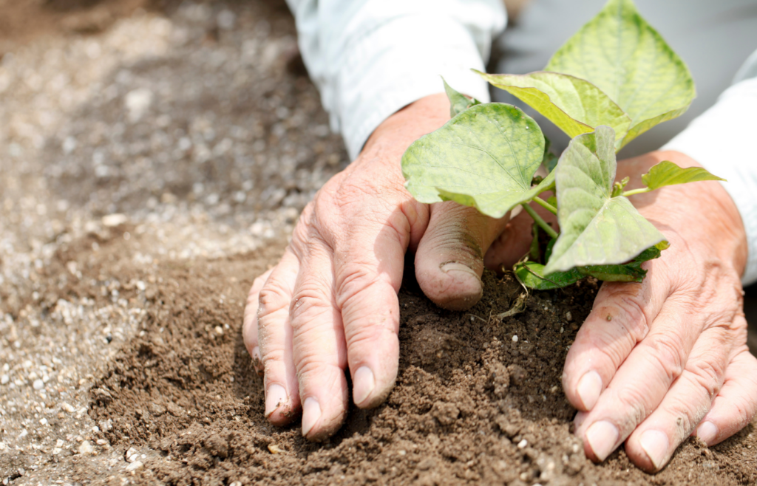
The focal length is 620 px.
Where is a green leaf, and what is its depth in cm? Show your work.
Position in the image: (565, 100)
Edges: (478, 73), (630, 125)
Size in the image = √((630 - 478)² + (125 - 73)²) = 161 px
Actual size ≈ 7.0 cm
Depth = focal length × actual size / size in the image = 620 × 7.0 / 161 = 27.0 cm
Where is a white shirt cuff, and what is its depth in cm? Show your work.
Position in the image: (403, 72)
Edges: (332, 114), (469, 35)
Size in the image = √((469 - 332)² + (114 - 35)²) = 158 px
Actual size ≈ 10.2 cm
Depth = focal length × actual size / size in the image = 620 × 10.2 / 158 = 40.0 cm
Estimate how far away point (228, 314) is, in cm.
35.5
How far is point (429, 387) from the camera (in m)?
0.27
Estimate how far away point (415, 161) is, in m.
0.24
